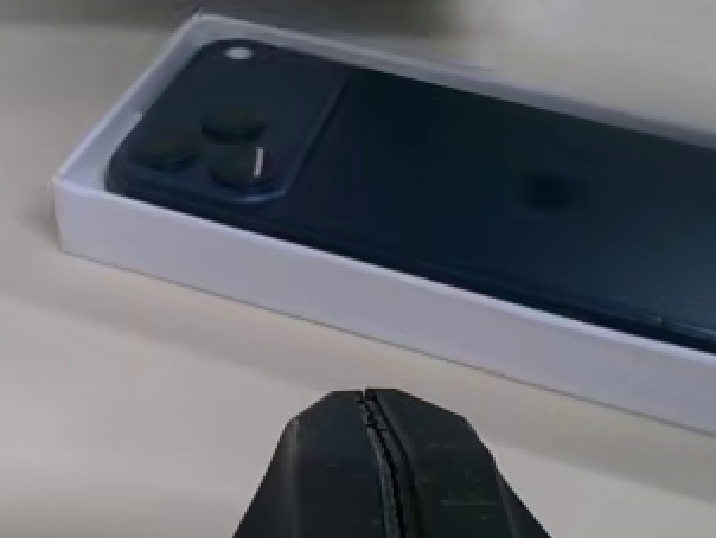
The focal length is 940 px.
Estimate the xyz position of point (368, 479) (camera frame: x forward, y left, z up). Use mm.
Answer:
(74, -1, -17)

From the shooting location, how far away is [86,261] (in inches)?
8.84

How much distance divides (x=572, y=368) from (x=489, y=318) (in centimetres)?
2.2

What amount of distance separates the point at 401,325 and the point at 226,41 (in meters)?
0.105

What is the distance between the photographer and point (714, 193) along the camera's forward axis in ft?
0.795

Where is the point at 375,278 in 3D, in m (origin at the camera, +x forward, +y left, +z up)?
(0.206, -0.004, -0.002)

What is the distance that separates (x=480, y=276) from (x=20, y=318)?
0.339 ft

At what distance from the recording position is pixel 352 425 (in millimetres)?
82

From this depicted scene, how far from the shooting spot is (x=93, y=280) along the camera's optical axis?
0.220m

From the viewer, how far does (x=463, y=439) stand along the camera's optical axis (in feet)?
0.261

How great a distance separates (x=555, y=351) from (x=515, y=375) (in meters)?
0.012

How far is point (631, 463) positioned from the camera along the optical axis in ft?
0.660

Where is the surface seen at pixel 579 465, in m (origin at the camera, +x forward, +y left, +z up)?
(0.198, -0.046, -0.042)

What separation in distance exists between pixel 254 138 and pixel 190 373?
6.3cm

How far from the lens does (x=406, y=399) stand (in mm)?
88

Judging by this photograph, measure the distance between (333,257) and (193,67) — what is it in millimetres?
79

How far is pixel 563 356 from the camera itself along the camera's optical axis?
0.206 metres

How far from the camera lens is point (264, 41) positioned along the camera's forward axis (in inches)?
10.84
